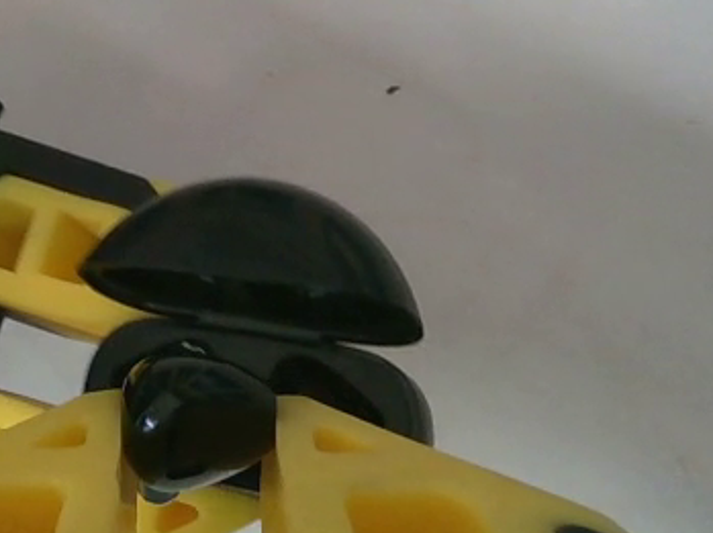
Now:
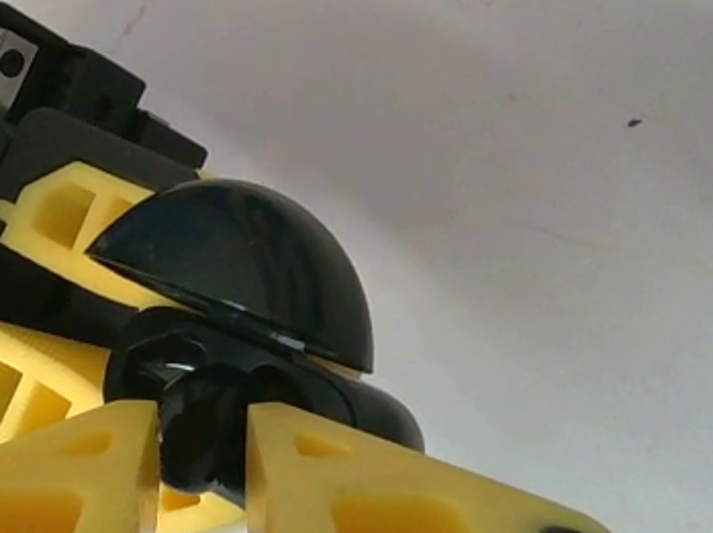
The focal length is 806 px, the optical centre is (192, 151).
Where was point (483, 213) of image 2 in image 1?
hidden
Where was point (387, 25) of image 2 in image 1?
[133, 7]
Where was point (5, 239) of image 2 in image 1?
moved
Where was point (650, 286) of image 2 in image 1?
[425, 254]
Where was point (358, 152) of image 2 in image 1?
[110, 144]
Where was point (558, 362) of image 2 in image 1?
hidden
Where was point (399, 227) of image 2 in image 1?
hidden
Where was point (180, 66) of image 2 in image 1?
out of view
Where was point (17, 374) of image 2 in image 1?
moved
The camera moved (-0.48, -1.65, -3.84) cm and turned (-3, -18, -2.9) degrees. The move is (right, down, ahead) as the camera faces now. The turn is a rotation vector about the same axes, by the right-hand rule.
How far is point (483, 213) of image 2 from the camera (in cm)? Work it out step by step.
Match in image 1: hidden, so can't triangulate
Estimated depth: about 26.6 cm
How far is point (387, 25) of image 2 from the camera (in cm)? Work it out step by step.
Match in image 1: (133, 7)
Lens distortion: small
With the camera's turn undone = (133, 7) rotated by (3, 18, 2.9) degrees = (400, -38)
Parallax in y = -38 - 25 = -63 px
Pixels from centre = -38 - 151 = -189 px
Depth = (focal length * move down - pixels from centre * move ahead) / parallax = (806 * (-1.65) - (-189) * (-3.84)) / (-63) = (-1329.9 - 725.76) / (-63) = -2055.66 / (-63) = 32.6 cm
